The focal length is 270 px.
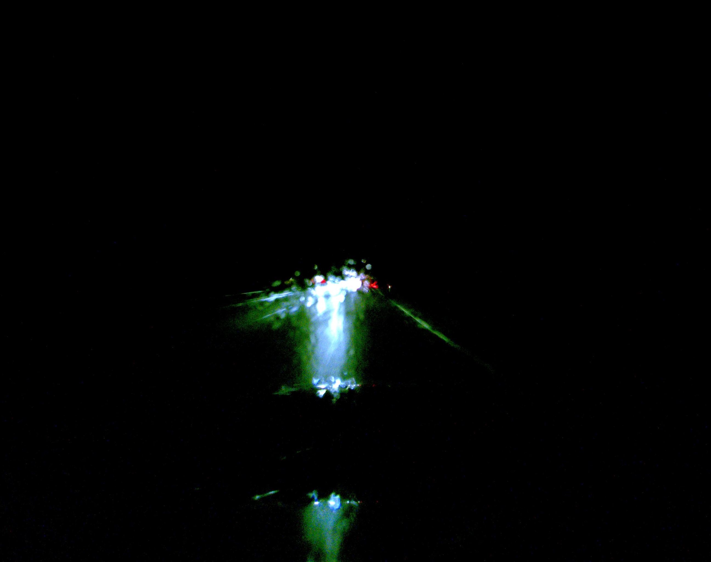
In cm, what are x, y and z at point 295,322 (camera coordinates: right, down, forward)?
(-226, 146, 916)

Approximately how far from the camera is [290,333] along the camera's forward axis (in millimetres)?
7238

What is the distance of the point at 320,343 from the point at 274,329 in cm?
239

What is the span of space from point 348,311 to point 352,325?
373 cm

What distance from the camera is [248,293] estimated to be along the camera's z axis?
17.6 m

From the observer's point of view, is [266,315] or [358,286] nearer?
[266,315]

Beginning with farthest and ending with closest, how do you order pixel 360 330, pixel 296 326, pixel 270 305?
1. pixel 270 305
2. pixel 296 326
3. pixel 360 330

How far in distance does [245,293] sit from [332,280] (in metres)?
12.1

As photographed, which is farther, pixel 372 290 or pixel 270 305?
pixel 372 290

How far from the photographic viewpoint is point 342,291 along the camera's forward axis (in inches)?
1127

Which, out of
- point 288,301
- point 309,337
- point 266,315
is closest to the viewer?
point 309,337

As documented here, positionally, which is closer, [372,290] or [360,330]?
[360,330]

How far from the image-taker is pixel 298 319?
10135 mm

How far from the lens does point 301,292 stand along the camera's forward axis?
26769 millimetres

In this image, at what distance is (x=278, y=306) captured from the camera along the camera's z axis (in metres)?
17.7

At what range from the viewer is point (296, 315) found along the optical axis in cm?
1144

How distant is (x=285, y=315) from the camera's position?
1180 cm

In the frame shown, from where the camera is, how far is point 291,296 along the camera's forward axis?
24623 millimetres

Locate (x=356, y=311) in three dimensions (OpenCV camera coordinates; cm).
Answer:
(-19, 142, 1182)

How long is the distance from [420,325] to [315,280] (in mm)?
39635

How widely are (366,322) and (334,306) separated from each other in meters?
5.06

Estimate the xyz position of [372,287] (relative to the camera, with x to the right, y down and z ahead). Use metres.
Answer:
(1.32, 0.90, 28.79)

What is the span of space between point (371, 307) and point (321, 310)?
112 inches
